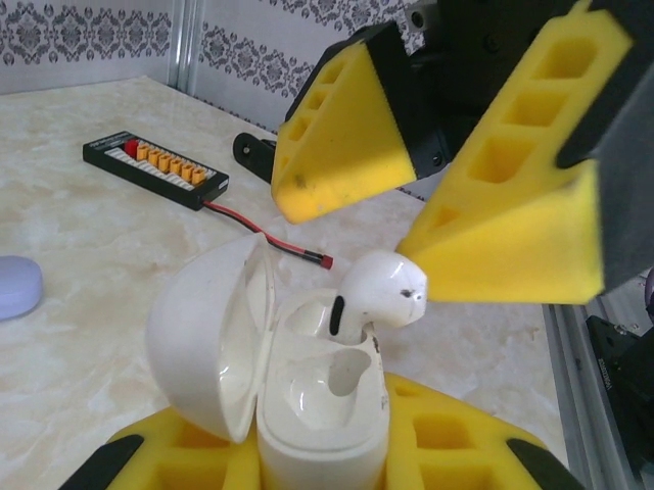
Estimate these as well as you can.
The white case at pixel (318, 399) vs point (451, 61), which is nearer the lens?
The white case at pixel (318, 399).

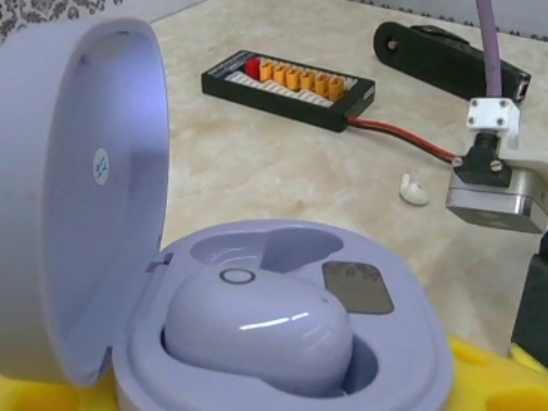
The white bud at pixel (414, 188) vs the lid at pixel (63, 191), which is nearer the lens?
The lid.

